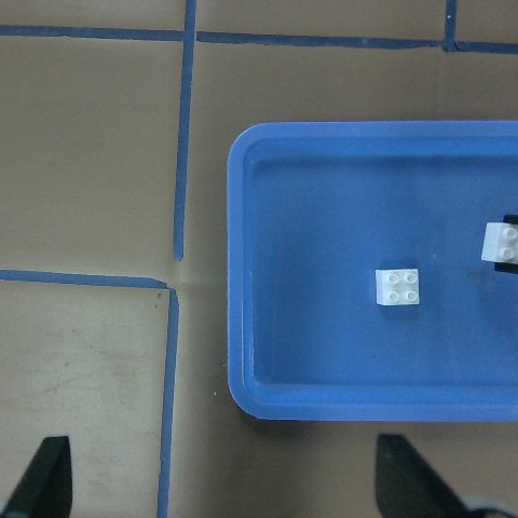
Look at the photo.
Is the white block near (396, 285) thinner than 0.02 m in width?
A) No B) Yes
A
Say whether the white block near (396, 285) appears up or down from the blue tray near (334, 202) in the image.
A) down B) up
A
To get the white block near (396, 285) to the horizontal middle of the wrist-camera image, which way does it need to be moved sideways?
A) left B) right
A
